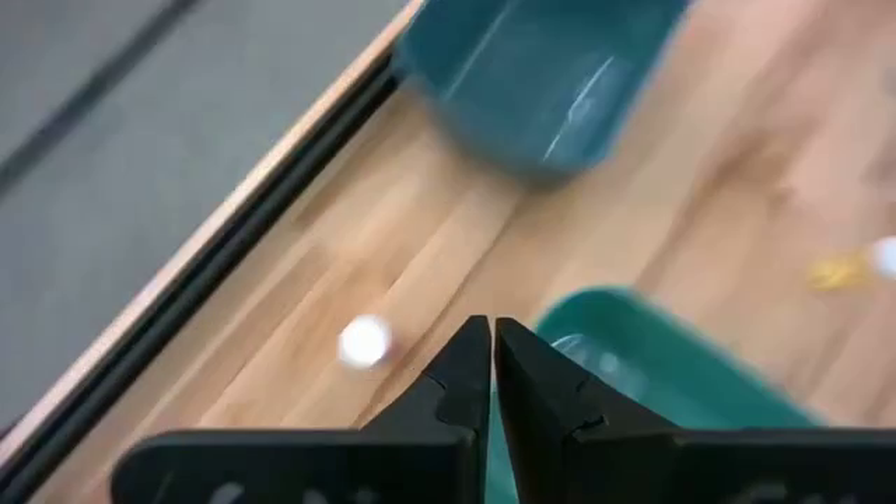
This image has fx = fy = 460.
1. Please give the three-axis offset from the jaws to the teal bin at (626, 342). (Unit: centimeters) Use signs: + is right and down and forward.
9.9, 9.3, 15.3
